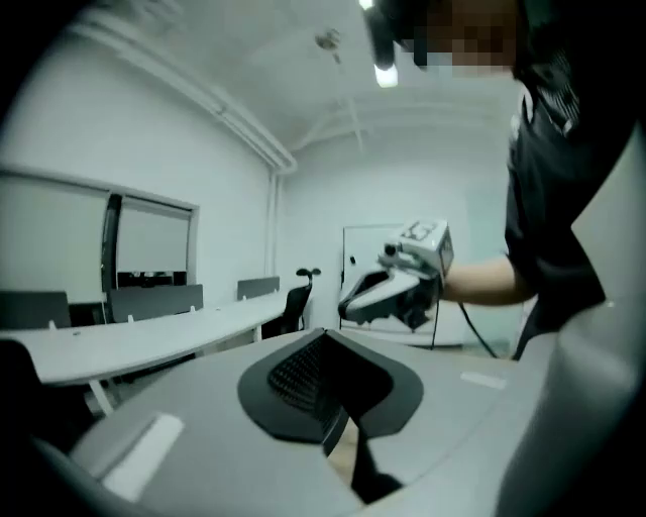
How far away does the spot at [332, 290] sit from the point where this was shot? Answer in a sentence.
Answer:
The spot at [332, 290] sits 229.0 centimetres from the camera.
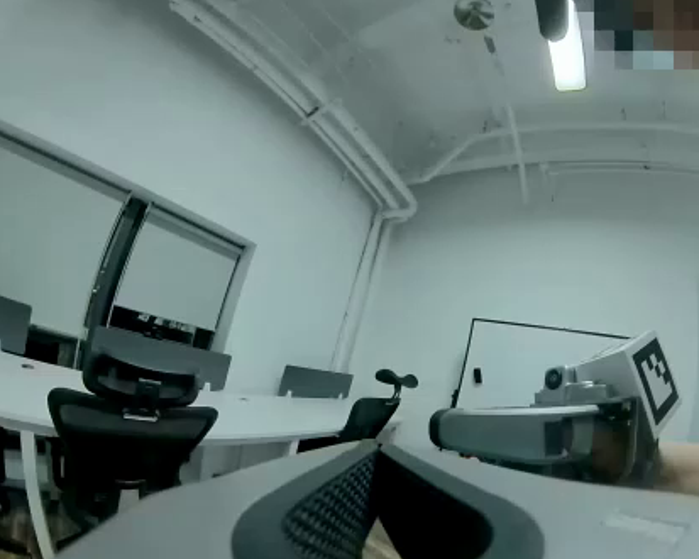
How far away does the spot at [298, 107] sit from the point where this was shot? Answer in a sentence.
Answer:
The spot at [298, 107] sits 179.6 centimetres from the camera.
